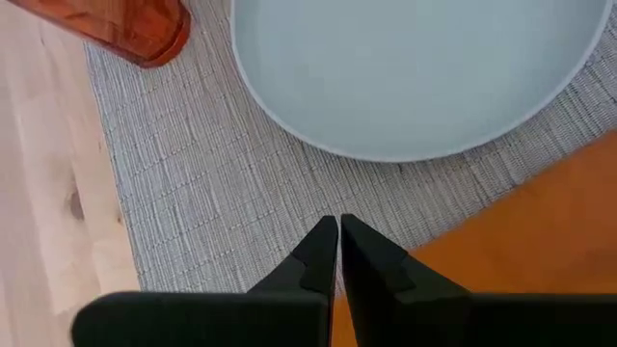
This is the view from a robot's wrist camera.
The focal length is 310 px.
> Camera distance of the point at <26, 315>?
Approximately 23.6 cm
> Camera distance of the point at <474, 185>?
Approximately 17.2 cm
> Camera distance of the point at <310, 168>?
Approximately 19.6 cm
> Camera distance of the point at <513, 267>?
Approximately 14.6 cm
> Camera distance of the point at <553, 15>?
Approximately 16.7 cm
